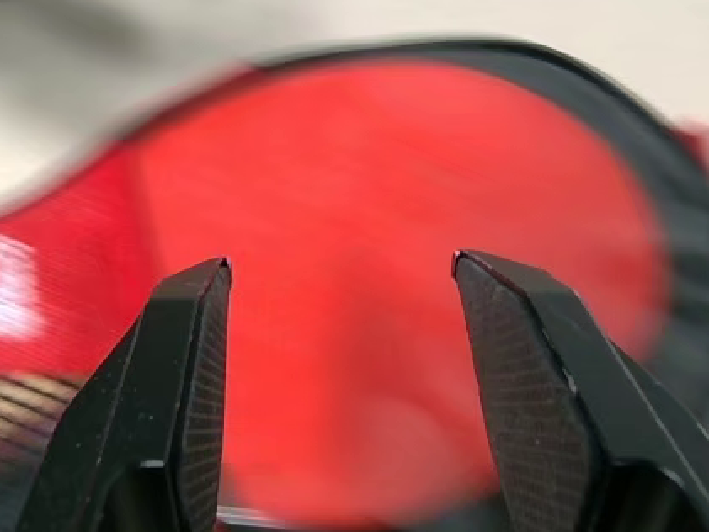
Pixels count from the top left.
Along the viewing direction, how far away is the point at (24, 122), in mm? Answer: approximately 231 millimetres
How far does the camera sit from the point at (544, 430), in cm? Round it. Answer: approximately 7 centimetres
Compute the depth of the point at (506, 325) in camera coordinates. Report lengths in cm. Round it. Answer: approximately 9 centimetres
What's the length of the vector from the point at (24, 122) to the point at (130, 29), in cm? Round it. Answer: approximately 6 centimetres
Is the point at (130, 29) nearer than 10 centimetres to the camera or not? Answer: no
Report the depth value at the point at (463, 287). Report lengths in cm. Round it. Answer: approximately 11 centimetres
